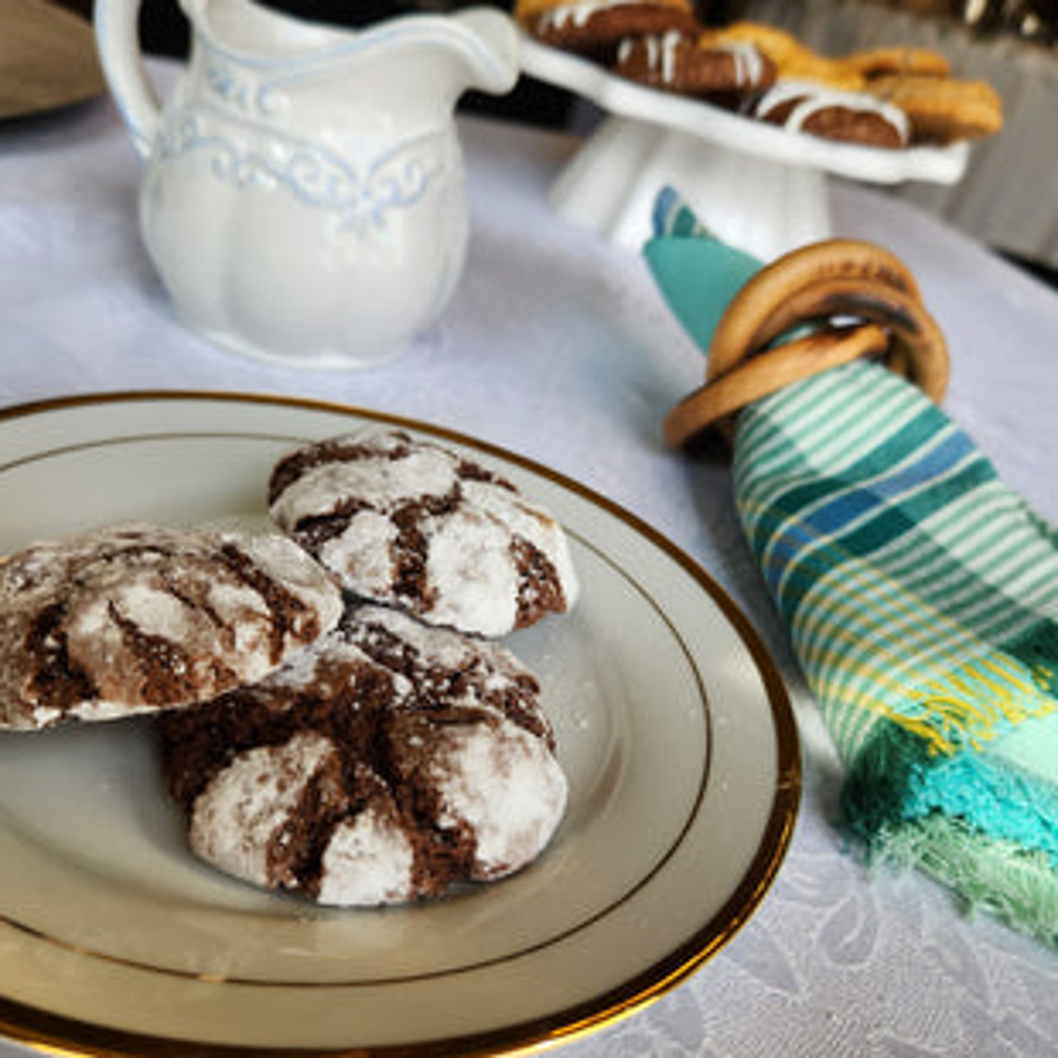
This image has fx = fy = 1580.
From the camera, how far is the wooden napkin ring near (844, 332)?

The depth is 320 millimeters.

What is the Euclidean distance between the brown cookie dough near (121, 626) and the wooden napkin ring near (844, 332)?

169 millimeters or so.

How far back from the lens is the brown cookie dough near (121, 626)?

Looks like 218 millimeters.

